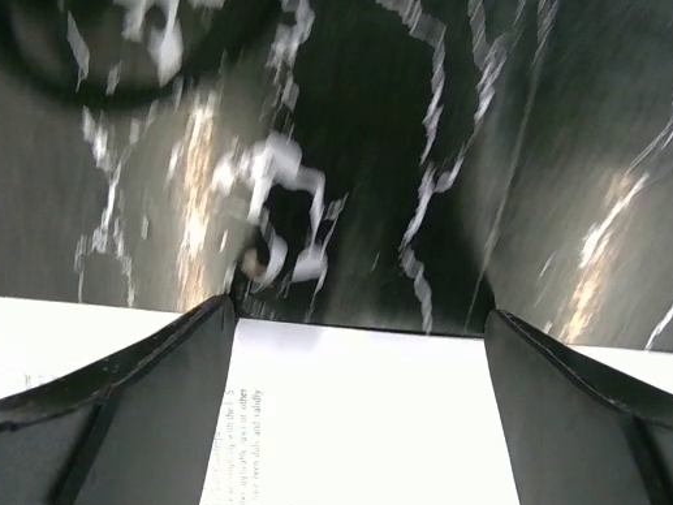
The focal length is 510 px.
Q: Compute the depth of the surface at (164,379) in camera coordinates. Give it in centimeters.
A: about 9.7 cm
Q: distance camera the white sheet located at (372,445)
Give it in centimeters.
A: about 16.7 cm
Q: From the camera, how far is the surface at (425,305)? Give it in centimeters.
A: about 14.8 cm
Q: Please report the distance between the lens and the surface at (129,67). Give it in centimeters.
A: about 13.1 cm
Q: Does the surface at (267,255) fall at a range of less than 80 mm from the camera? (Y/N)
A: N
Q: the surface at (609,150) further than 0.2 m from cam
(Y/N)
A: N
